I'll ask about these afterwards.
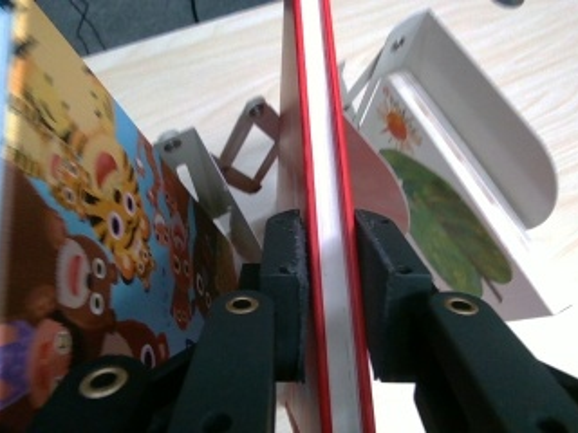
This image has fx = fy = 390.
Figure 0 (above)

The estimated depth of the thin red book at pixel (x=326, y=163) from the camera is 0.107 m.
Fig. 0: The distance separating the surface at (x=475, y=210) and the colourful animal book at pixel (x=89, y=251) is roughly 0.212 m.
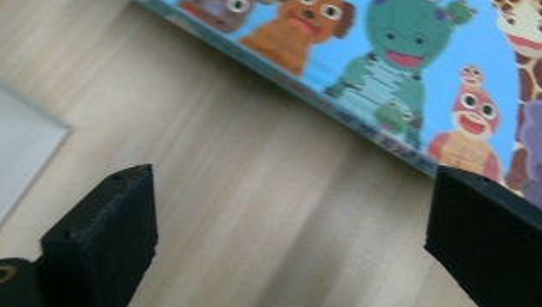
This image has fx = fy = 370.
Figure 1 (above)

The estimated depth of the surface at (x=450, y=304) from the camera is 0.142 m.
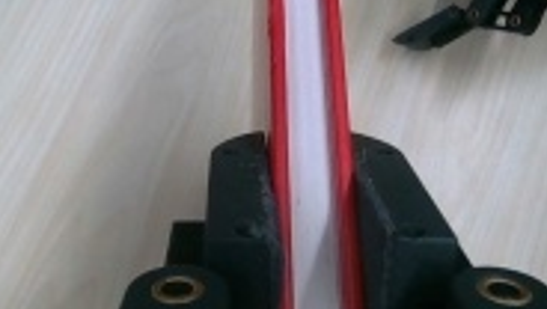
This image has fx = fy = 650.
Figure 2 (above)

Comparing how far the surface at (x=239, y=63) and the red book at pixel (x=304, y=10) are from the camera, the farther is the surface at (x=239, y=63).
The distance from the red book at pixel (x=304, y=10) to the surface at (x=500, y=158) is 0.290 m.
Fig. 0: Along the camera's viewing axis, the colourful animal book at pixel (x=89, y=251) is 0.105 m out.
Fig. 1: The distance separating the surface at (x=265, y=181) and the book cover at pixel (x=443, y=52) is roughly 0.080 m.
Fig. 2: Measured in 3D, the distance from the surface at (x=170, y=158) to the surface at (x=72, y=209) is 0.060 m.
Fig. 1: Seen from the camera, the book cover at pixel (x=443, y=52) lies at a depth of 0.131 m.
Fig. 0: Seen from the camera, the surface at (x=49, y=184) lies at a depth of 0.093 m.
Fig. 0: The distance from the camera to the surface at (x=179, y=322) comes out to 0.166 m.
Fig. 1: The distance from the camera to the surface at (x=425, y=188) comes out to 0.154 m.
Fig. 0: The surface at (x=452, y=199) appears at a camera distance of 0.252 m.
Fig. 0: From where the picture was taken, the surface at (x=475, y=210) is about 0.235 m away.
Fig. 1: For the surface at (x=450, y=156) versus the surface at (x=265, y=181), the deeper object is the surface at (x=265, y=181).
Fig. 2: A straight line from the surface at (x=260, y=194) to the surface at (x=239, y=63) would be 0.297 m long.
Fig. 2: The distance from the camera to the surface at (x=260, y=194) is 0.087 m.
